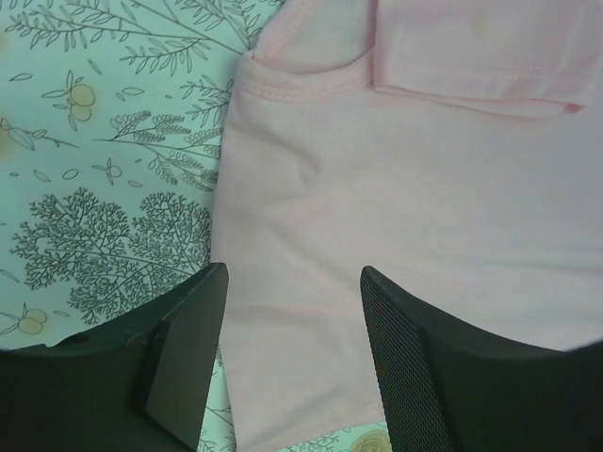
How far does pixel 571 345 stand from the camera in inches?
12.74

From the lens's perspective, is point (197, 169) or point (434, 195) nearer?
point (197, 169)

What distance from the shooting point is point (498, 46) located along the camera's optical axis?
0.223 meters

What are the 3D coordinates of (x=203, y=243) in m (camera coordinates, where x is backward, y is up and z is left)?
(-0.204, -0.008, 0.050)

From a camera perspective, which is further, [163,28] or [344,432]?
[344,432]

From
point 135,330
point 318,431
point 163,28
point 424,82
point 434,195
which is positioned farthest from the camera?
point 318,431

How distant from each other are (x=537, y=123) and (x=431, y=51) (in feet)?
0.323

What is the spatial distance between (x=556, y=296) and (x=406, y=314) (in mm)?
284

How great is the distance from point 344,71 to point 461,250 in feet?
0.483

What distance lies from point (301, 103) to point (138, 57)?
0.082 m

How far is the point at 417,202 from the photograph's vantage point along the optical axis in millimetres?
237

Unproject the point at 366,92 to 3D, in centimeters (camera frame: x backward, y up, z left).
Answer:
(-20.7, 7.7, -4.0)

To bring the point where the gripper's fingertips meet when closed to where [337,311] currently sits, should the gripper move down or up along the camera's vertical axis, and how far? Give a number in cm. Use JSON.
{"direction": "down", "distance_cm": 3.6}

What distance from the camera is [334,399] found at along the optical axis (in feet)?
0.865

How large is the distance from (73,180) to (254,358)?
14.6cm

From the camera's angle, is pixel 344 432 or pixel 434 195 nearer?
pixel 434 195

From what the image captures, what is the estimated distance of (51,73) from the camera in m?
0.163

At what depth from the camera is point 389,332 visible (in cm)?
10.2

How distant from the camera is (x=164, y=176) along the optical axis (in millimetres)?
189

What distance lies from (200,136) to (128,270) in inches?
3.20

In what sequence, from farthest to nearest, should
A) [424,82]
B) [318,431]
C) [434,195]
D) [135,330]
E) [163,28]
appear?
[318,431] → [434,195] → [424,82] → [163,28] → [135,330]

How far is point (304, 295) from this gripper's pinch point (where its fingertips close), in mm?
87

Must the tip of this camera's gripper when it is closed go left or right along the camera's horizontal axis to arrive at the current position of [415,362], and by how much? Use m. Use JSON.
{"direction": "right", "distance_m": 0.028}

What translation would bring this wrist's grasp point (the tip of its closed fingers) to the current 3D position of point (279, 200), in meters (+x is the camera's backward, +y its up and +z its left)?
(-0.061, 0.035, 0.007)

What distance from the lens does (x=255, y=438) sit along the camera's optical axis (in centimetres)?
25.3

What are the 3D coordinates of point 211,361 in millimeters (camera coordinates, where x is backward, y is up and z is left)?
(-127, -45, 28)

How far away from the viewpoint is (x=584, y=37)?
23.8 centimetres
